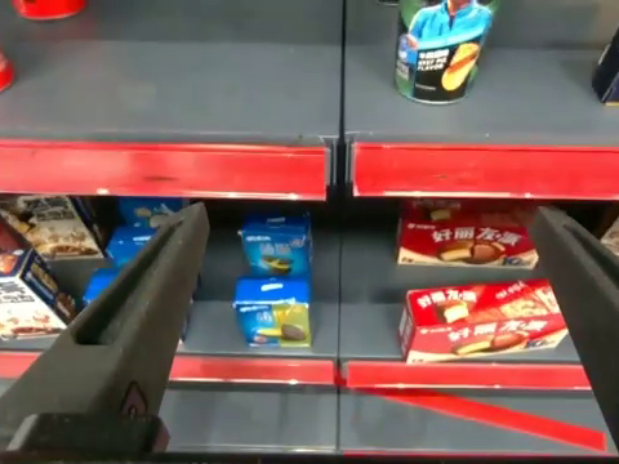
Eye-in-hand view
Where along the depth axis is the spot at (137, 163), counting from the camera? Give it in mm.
approximately 332 mm
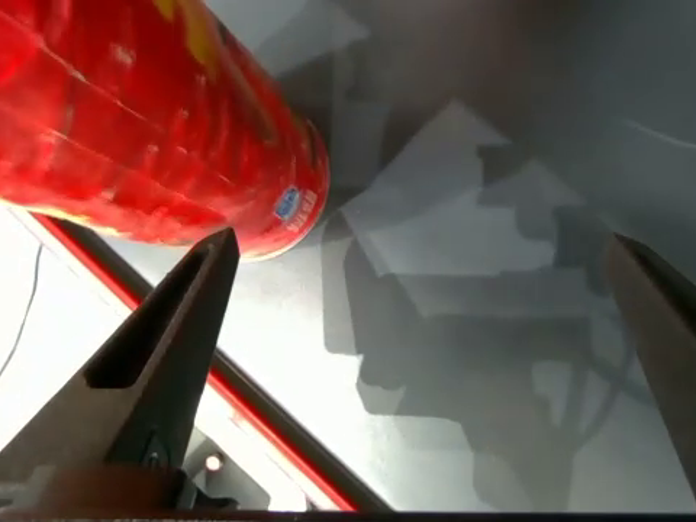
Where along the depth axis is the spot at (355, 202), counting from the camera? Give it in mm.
approximately 205 mm
